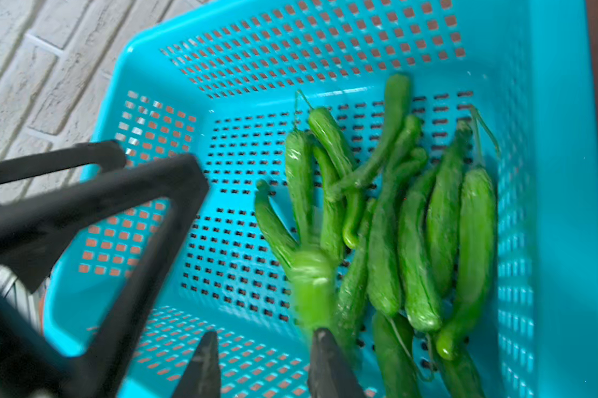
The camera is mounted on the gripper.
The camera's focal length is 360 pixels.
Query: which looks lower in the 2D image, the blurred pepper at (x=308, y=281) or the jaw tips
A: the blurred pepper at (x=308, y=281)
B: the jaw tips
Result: B
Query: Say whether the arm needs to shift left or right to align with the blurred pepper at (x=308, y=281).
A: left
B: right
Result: B
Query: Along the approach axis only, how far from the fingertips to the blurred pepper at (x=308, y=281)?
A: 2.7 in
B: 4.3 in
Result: B
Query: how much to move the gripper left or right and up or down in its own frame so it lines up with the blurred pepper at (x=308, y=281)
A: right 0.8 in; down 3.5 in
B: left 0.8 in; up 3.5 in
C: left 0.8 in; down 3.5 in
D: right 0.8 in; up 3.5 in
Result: A
